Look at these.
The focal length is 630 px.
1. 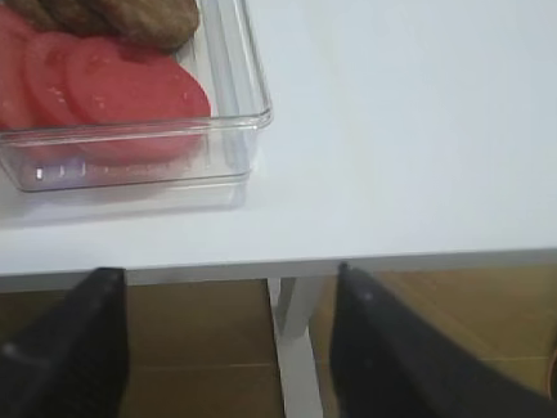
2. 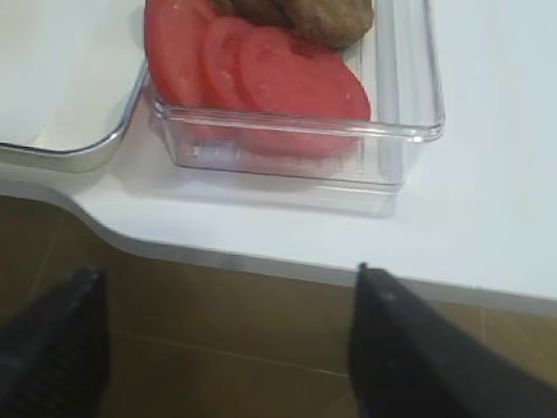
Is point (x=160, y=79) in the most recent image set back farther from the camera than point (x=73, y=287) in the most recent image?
yep
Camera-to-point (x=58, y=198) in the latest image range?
317 mm
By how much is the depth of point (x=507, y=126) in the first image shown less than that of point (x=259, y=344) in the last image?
737 mm
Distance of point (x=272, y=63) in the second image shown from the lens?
322 mm
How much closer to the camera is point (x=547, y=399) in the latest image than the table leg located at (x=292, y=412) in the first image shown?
957 mm
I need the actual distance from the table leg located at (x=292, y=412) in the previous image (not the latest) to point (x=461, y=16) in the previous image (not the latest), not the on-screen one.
763 mm
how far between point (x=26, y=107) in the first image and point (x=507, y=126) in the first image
266 mm
